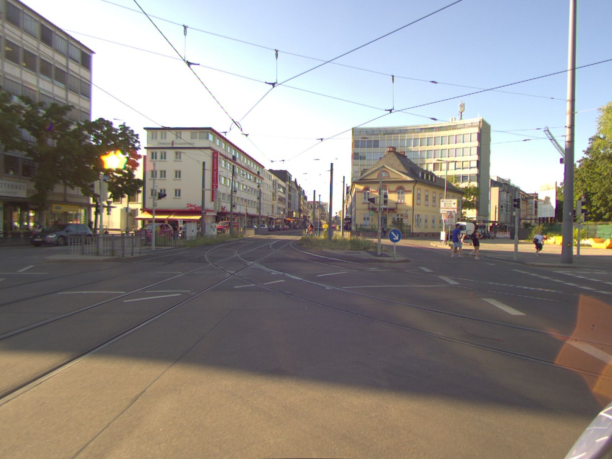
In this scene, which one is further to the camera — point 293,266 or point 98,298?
point 293,266

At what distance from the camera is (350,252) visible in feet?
66.9

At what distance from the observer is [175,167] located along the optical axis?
59132 mm

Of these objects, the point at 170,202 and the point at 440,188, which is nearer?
the point at 170,202

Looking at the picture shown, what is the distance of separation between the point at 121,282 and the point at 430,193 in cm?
6360

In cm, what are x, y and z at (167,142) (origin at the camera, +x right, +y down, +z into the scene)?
(-2157, -1307, 5925)

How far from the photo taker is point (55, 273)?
1094cm

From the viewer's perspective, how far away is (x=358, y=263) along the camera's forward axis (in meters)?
15.0

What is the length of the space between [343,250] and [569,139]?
13015 millimetres

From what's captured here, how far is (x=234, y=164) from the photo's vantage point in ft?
238

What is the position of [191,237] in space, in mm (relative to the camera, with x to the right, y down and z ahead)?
(-8748, 603, 29146)

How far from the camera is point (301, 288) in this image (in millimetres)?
9104

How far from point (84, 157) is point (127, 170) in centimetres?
631

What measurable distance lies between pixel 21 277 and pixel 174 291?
5011 mm

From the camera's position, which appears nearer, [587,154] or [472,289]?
[472,289]

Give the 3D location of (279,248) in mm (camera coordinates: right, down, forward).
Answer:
(-1646, 1138, 23157)

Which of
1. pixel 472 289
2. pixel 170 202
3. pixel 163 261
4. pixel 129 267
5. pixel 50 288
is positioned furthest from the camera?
pixel 170 202

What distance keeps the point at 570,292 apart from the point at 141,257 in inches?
594

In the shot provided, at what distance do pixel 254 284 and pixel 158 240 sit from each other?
1673cm

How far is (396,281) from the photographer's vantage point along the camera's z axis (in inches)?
406

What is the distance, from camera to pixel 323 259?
647 inches

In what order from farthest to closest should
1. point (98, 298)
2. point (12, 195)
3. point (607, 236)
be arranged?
point (607, 236) → point (12, 195) → point (98, 298)

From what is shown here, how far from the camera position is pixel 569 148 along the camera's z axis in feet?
64.5
